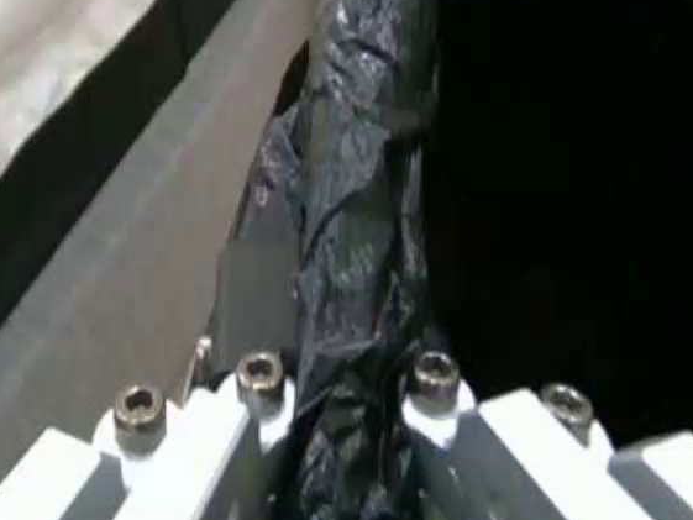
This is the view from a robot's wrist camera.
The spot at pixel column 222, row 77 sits 60.1 centimetres from the camera.
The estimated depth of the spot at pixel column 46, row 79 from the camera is 34.4 centimetres.
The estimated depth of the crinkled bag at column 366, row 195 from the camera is 11.1 centimetres.
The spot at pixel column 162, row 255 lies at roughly 52.2 centimetres from the camera.
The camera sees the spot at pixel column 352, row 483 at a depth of 9.6 centimetres.
